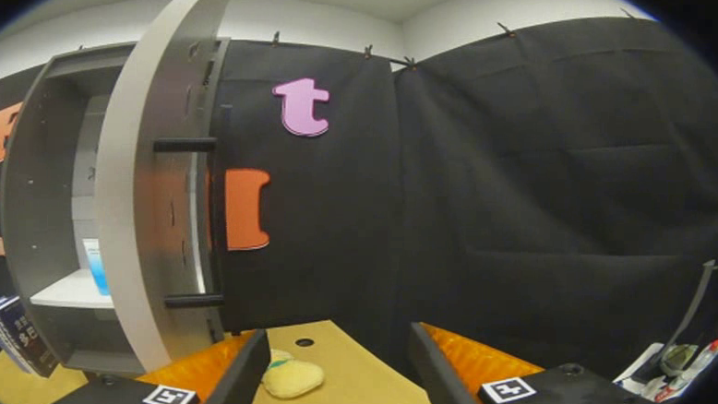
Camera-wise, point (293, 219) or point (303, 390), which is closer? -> Point (303, 390).
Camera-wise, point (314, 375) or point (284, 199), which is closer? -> Point (314, 375).
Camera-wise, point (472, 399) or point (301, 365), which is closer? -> Point (472, 399).
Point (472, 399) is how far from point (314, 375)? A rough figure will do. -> Approximately 27 in.
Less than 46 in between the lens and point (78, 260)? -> Yep.
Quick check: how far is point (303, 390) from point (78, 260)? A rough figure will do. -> Approximately 27 in.
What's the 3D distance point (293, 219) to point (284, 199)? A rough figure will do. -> Approximately 3 in.
